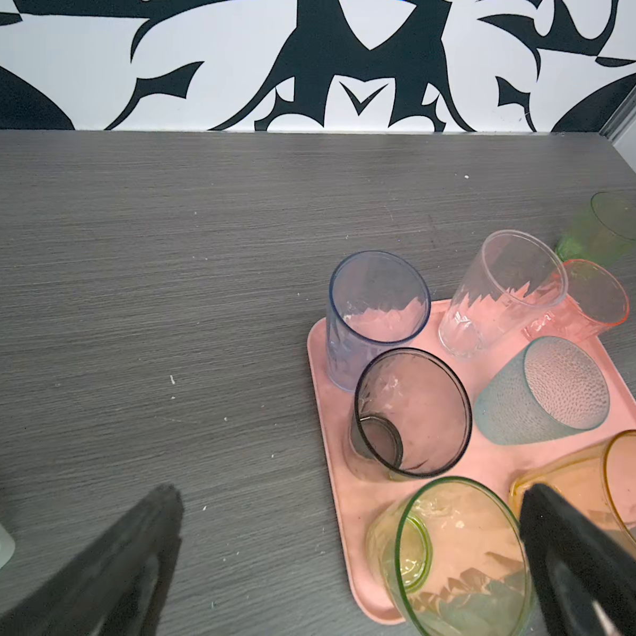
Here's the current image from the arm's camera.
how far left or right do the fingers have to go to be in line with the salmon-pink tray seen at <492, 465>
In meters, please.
Right: 0.155 m.
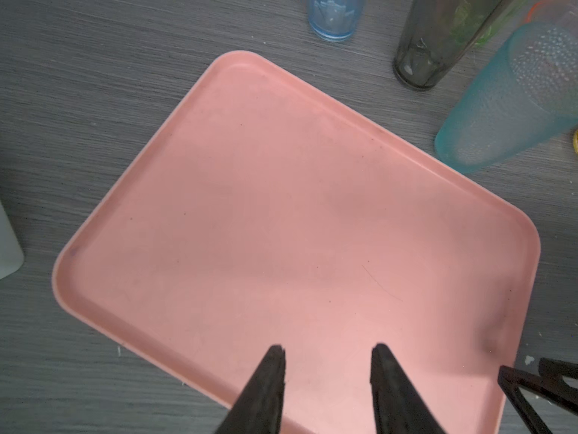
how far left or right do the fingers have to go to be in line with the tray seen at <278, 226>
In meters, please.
Left: 0.043 m.
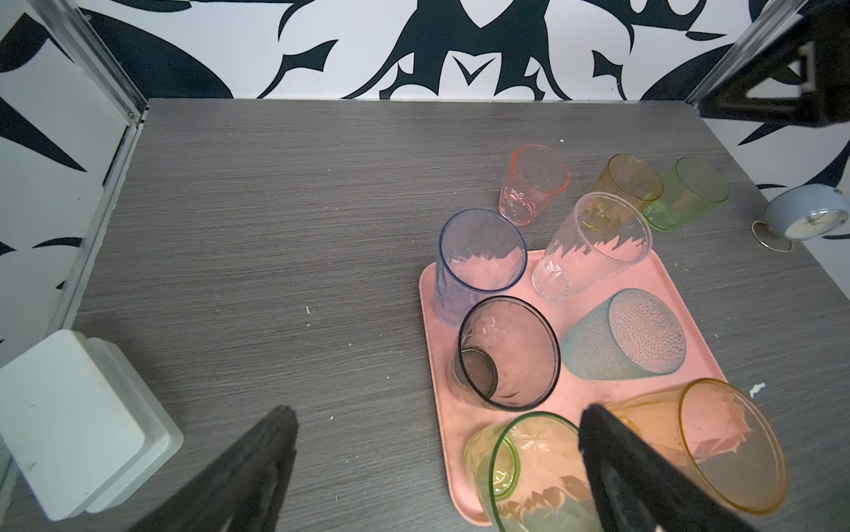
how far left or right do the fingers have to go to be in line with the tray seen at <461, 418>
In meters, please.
Right: 0.033 m.
